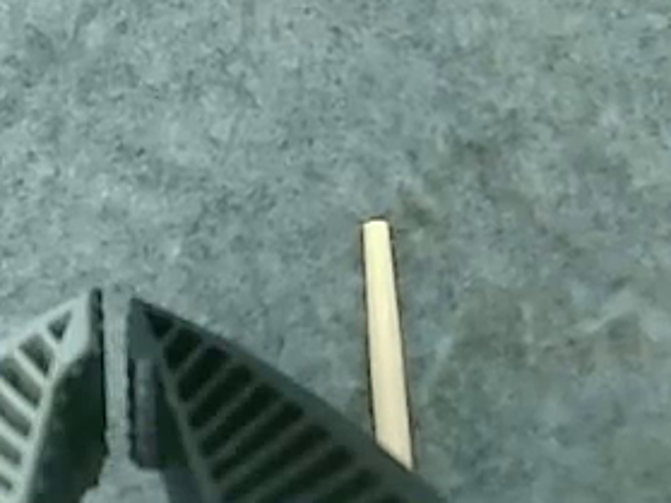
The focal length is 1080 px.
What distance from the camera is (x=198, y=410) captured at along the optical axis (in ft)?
0.366

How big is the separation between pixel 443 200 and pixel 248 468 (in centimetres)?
10.7

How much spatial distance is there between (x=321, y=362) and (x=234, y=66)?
54mm

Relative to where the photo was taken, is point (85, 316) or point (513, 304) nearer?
point (85, 316)

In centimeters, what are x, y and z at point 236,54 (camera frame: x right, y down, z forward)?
(-1.7, -3.5, 19.2)

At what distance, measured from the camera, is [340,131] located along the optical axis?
0.197 meters

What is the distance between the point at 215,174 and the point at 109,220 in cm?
2.0

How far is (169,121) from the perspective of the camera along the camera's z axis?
0.611ft

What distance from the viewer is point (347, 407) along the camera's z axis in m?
0.191

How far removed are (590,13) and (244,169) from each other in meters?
0.079

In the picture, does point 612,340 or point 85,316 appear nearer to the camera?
point 85,316

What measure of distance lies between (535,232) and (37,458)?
0.418 feet

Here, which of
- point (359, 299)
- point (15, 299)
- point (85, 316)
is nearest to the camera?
point (85, 316)

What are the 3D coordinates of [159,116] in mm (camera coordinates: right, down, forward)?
(-30, -23, 186)

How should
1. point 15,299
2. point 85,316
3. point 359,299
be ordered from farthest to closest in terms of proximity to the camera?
point 359,299, point 15,299, point 85,316

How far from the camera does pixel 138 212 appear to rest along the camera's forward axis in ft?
0.598

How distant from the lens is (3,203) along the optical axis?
6.88 inches

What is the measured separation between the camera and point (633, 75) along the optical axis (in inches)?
8.67

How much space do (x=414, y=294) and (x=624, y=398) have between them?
44 mm

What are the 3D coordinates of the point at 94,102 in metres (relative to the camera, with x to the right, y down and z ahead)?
(-0.041, -0.025, 0.182)

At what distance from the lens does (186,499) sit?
0.108 m

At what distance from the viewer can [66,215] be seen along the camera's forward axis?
0.584 feet
